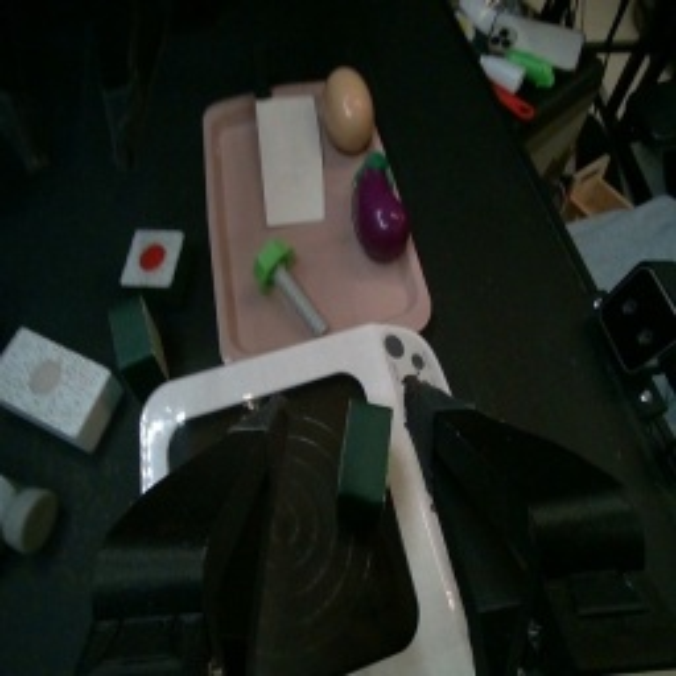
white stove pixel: column 228, row 405
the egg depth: 15 inches
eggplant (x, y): column 384, row 209
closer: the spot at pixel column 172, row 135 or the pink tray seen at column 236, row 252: the pink tray seen at column 236, row 252
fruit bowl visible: nope
